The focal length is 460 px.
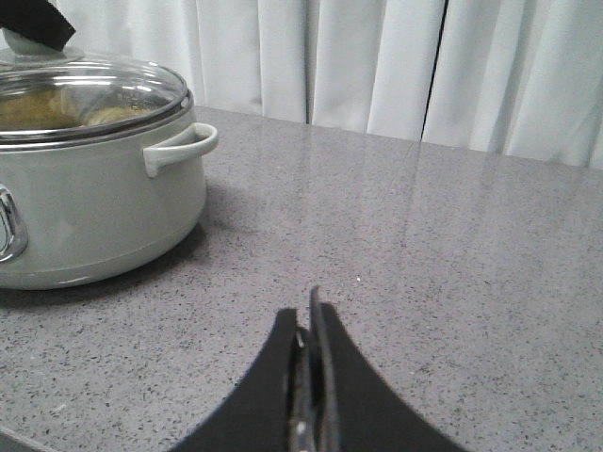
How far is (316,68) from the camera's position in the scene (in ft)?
2.52

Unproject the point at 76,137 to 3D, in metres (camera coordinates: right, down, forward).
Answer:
(-0.156, -0.055, 0.330)

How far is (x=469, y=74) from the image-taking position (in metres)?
0.70

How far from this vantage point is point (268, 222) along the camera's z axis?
51.1cm

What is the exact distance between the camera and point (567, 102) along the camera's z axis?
26.14 inches

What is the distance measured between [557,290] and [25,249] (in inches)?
17.62

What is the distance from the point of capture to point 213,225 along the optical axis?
499 millimetres

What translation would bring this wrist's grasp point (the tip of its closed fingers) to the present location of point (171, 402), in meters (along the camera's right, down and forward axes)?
(-0.085, 0.090, 0.187)

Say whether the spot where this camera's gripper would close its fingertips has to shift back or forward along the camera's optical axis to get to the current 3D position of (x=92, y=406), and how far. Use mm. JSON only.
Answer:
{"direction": "forward", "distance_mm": 182}

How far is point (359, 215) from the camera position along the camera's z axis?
0.54 m

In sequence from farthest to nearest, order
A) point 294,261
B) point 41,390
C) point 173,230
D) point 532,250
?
point 532,250, point 294,261, point 173,230, point 41,390

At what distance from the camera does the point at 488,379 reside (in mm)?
332

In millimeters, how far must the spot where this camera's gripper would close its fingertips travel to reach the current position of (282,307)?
276

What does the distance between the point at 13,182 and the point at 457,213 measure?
447 millimetres

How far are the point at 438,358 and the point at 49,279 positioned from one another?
30.3cm

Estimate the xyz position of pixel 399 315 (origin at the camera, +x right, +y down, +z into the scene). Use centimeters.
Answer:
(8.3, 8.4, 38.6)

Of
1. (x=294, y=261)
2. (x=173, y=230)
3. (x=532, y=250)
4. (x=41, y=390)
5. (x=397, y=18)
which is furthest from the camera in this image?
(x=397, y=18)

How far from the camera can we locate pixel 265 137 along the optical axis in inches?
29.33

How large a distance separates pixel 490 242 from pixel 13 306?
45.0 centimetres

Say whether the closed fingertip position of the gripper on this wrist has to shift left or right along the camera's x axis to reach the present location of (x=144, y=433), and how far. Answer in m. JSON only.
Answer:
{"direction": "left", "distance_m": 0.096}

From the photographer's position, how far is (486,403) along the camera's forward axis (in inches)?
12.36

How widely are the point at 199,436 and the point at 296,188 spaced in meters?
0.53

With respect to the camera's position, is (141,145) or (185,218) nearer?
(141,145)

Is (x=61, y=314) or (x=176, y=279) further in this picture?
(x=176, y=279)

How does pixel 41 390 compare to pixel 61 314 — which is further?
pixel 61 314

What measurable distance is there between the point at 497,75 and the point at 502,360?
18.84 inches

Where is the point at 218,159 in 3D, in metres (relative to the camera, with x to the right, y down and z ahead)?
(-0.115, -0.079, 0.660)
